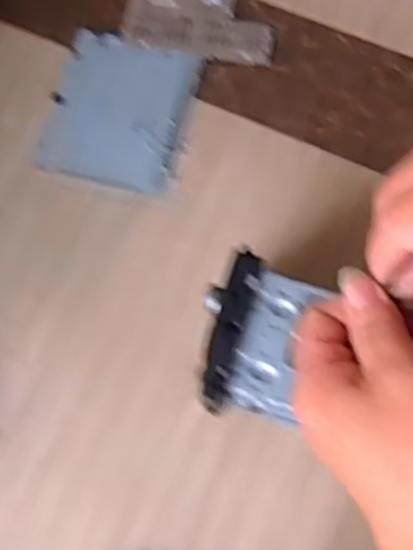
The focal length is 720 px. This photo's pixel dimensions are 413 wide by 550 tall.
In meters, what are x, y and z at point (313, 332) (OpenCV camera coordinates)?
(0.047, 0.025, 0.318)

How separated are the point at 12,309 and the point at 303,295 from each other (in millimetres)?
381

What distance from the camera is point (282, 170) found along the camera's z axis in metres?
0.804

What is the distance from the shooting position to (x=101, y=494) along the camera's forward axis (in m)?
0.776

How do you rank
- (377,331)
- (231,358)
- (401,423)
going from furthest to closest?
(231,358) → (377,331) → (401,423)

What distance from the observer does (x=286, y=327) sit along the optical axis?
22.67 inches

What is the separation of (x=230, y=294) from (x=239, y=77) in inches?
14.01

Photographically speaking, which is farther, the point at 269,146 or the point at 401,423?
the point at 269,146

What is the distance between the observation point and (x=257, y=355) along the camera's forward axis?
0.572m

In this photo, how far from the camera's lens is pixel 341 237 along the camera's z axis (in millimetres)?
792

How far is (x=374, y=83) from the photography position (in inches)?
31.98

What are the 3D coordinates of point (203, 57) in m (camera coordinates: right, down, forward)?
(-0.005, -0.257, 0.836)

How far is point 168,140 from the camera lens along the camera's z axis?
83.0cm

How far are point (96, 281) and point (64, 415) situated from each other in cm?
14.4

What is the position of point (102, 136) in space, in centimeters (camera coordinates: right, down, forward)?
(-12.0, -16.2, 84.3)

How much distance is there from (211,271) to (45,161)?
229 millimetres

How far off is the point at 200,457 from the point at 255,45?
46.4 centimetres

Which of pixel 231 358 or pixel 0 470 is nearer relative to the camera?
pixel 231 358

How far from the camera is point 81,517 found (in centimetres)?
76.9

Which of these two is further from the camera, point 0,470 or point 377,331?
point 0,470

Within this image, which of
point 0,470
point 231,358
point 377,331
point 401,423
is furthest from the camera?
point 0,470

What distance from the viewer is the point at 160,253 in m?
0.829

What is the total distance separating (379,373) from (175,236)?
1.839ft
